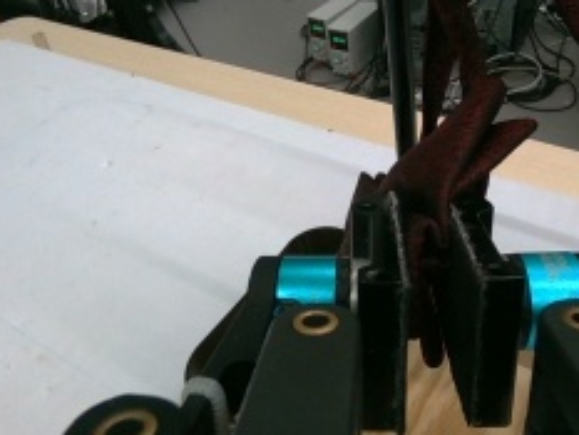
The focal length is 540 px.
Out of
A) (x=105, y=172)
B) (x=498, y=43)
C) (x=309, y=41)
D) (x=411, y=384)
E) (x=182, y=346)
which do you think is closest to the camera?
(x=411, y=384)

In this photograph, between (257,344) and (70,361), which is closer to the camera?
(257,344)

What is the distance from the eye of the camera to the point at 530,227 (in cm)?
27.0

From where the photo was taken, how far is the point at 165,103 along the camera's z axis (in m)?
0.429

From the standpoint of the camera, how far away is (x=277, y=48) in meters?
1.928

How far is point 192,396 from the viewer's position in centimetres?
6.3

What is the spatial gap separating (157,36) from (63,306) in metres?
1.256

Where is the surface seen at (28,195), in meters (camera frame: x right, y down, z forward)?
(-0.165, -0.014, 0.371)

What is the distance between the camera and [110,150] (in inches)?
15.48

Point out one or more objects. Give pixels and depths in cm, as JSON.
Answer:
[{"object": "thin black rack", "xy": [398, 41], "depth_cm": 16.1}]

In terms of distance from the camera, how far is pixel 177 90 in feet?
1.438

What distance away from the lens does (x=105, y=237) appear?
327 millimetres

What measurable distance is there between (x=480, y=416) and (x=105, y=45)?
56.3cm

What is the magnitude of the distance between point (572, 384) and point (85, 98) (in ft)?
1.494

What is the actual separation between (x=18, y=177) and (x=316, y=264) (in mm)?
353

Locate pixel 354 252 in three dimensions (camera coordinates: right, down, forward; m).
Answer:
(0.011, 0.006, 0.090)

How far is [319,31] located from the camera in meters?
1.712

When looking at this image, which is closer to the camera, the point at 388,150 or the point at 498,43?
the point at 388,150
